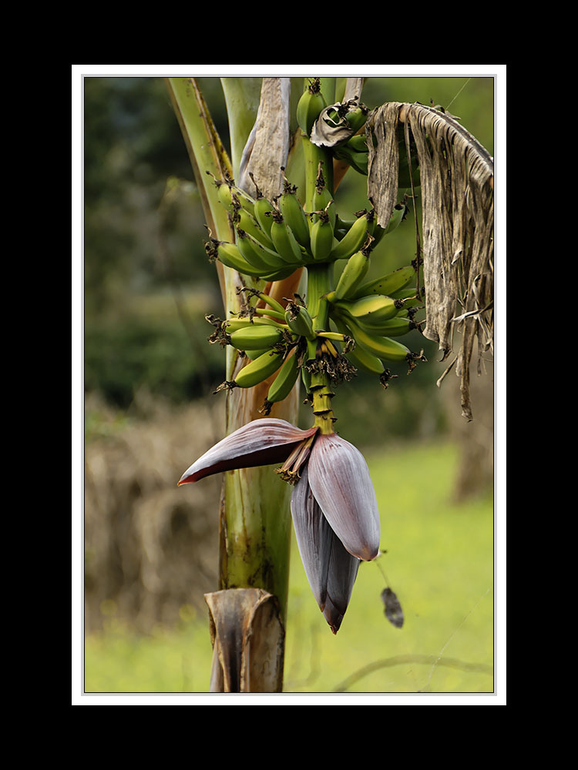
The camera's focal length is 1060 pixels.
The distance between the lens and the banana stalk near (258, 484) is 5.4 feet.
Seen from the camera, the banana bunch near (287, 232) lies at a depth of 4.8 feet.
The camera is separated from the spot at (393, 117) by 4.8 feet.
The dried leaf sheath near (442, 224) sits 4.8 feet from the camera.
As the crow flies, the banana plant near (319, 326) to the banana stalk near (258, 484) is 1.0 feet.
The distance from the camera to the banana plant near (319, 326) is 4.8 feet.
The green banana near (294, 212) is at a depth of 4.9 feet.
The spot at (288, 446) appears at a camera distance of 4.7 feet.
